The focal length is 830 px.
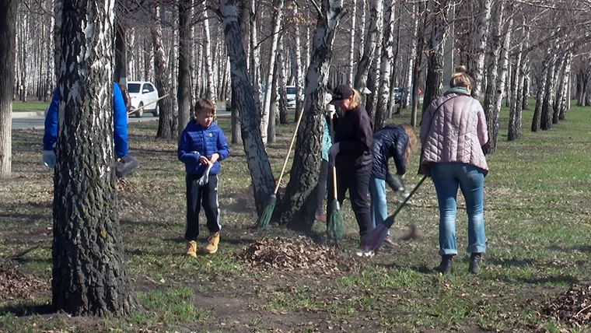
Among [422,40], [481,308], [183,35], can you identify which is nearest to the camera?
[481,308]

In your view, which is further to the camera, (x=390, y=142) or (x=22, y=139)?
(x=22, y=139)

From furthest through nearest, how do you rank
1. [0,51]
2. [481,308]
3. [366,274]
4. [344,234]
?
[0,51], [344,234], [366,274], [481,308]

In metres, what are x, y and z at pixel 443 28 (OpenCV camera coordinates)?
(3.08, -2.87, 17.30)

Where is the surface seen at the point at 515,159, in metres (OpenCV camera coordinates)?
(5.37, -0.16, 20.34)

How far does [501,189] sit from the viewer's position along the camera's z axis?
14242mm

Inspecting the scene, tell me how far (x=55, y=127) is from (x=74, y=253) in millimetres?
3009

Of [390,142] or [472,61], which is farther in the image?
[472,61]

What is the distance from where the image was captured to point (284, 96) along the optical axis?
3462cm

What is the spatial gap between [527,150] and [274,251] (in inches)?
688

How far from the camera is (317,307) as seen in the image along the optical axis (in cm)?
604

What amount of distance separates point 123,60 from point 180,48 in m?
1.63

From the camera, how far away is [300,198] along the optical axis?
29.7 feet

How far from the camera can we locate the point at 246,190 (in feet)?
39.0

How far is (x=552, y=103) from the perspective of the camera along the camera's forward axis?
3559 cm

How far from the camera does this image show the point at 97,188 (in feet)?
17.0

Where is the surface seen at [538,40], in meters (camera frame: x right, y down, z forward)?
(9.29, -4.83, 31.80)

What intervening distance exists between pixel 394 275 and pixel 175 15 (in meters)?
16.7

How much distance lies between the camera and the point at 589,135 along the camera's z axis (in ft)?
104

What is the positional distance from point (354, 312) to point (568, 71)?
32.8 meters

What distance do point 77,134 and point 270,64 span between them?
15.3 m

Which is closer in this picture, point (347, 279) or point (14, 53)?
point (347, 279)

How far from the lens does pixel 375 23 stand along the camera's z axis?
15844 millimetres
